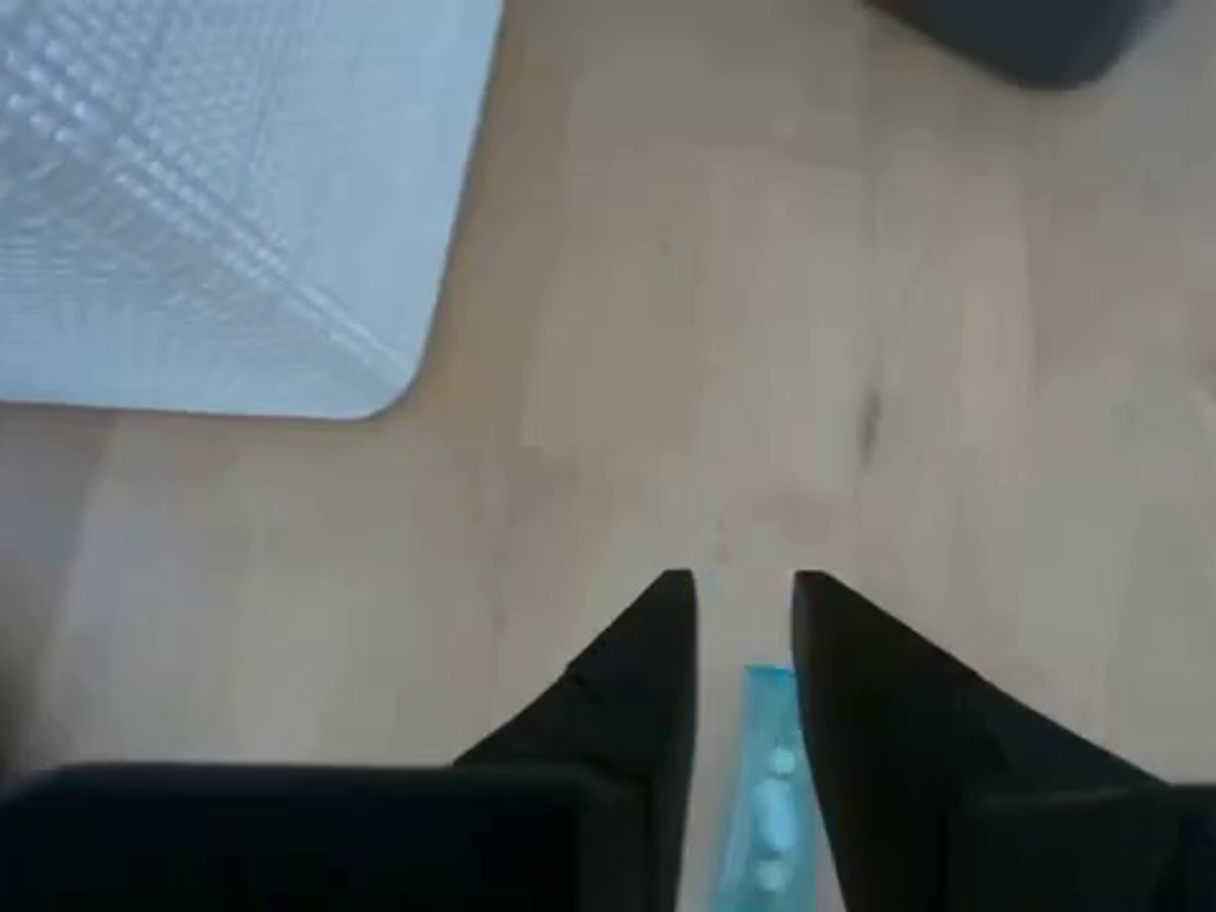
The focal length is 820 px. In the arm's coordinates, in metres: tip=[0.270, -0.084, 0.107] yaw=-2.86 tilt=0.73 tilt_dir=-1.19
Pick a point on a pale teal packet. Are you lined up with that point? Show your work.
Pale teal packet: pixel (766, 776)
Going straight down, the gripper lands at: (742, 691)
Error right in the image ≈ 0.006 m
Error up in the image ≈ -0.020 m
Image right, in the arm's axes = (cos(yaw), sin(yaw)) = (cos(-2.86), sin(-2.86)) = (-0.961, -0.278)
Image up, in the arm's axes = (-sin(yaw), cos(yaw)) = (0.278, -0.961)
Move = error right × image right + error up × image up = 0.006 × (-0.961, -0.278) + (-0.020) × (0.278, -0.961) = (-0.011, 0.018) m
New position = tip + move = (0.270, -0.084) + (-0.011, 0.018) = (0.259, -0.066) m
Distance to move = √((-0.011)² + 0.018²) = 0.021 m
Lined up (within 0.02 m)? 0.021 ≥ 0.02, so no
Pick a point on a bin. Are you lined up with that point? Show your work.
Bin: pixel (122, 229)
Going straight down, the gripper lands at: (742, 691)
Error right in the image ≈ -0.108 m
Error up in the image ≈ 0.071 m
Image right, in the arm's axes = (cos(yaw), sin(yaw)) = (cos(-2.86), sin(-2.86)) = (-0.961, -0.278)
Image up, in the arm's axes = (-sin(yaw), cos(yaw)) = (0.278, -0.961)
Move = error right × image right + error up × image up = -0.108 × (-0.961, -0.278) + 0.071 × (0.278, -0.961) = (0.124, -0.038) m
New position = tip + move = (0.270, -0.084) + (0.124, -0.038) = (0.394, -0.122) m
Distance to move = √(0.124² + (-0.038)²) = 0.130 m
Lined up (within 0.02 m)? 0.130 ≥ 0.02, so no
